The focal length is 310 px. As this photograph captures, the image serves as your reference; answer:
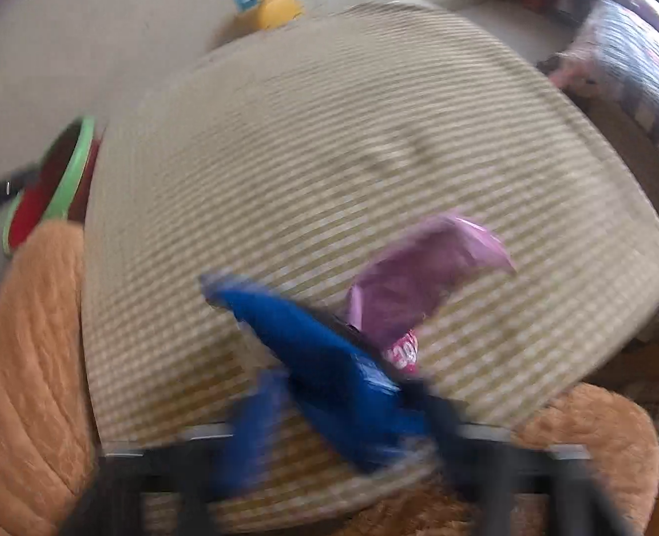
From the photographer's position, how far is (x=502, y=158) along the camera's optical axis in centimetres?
20.2

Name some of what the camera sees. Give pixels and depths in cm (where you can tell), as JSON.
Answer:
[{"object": "blue wrapper", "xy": [314, 352], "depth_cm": 10.8}, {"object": "pink wrapper", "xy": [423, 272]}]

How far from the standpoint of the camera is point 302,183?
0.217 m

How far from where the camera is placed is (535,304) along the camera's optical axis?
15.9 cm

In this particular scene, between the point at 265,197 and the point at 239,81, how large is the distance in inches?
7.30

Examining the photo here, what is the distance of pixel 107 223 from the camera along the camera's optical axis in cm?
24.6

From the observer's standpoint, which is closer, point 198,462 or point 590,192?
point 198,462

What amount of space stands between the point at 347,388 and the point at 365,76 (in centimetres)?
28.1

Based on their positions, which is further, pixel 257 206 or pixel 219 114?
pixel 219 114

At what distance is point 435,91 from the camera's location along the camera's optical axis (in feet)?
0.787

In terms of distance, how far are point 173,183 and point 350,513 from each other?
0.289 metres

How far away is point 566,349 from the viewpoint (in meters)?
0.144

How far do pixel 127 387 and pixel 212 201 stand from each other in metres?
0.160

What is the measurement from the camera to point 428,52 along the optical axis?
0.265 metres

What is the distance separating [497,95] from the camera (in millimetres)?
231

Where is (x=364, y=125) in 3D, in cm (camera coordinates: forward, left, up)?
(23.2, -2.7, 11.9)

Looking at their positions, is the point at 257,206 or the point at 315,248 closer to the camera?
the point at 315,248

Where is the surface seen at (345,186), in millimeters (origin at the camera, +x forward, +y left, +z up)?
(210, -11, 58)
